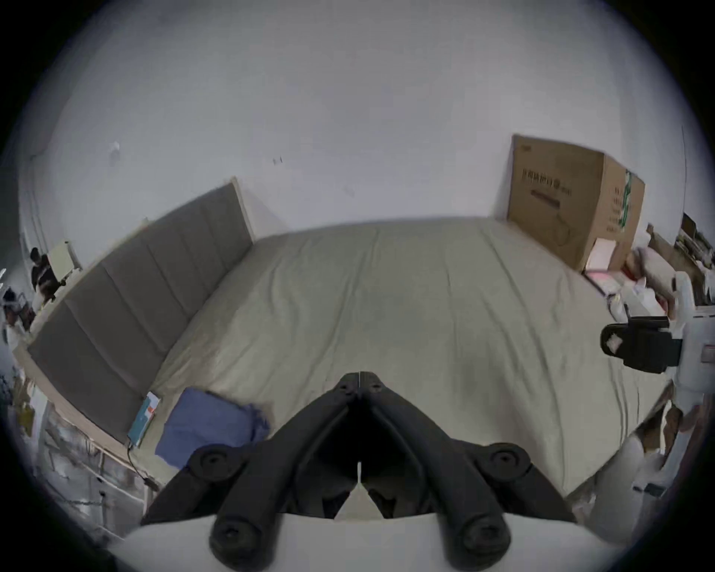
Does the spot at pixel (395,352) or the spot at pixel (262,239) sit farther from the camera?
spot at pixel (262,239)
Need depth of the spot at pixel (378,304) from the camera. I need it in centimetres. Roughly is fine. Leave out the unit.
54
hey which is further back, the spot at pixel (219,386) or the spot at pixel (495,389)
spot at pixel (219,386)
please estimate depth for the spot at pixel (430,131)
I need it in centimetres. Roughly is fine. Leave out the unit.
80
Estimate the real-world distance between the spot at pixel (495,389) and the spot at pixel (322,229). I need it in centimetres. Roughly is fine. Leave out the unit.
97
